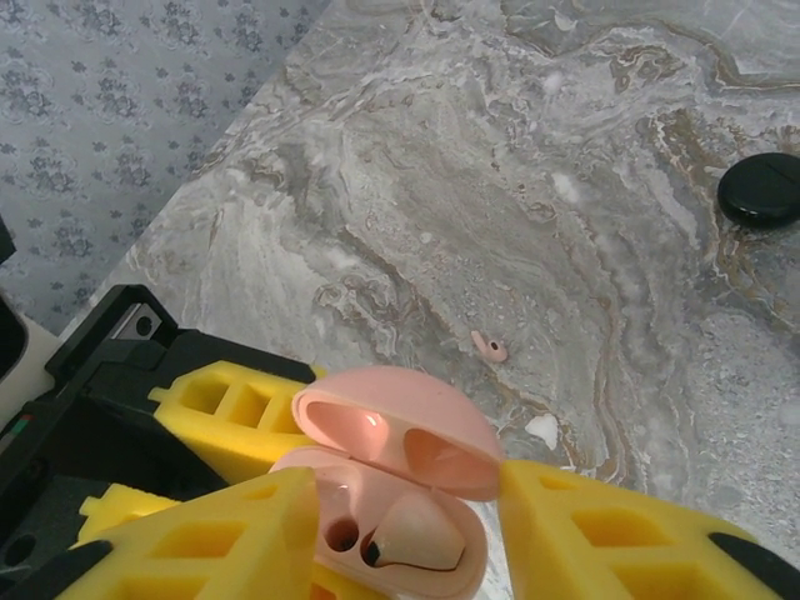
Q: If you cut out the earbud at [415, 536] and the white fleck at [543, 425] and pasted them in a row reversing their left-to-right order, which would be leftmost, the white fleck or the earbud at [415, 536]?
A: the white fleck
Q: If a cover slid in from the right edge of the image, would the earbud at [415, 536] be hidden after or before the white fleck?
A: after
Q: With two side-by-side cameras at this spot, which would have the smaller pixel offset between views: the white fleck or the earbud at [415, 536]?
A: the white fleck
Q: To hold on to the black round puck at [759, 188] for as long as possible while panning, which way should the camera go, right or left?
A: right
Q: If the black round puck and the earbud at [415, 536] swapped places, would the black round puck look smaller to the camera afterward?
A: no
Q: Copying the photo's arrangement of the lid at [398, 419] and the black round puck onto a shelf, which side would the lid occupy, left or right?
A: left
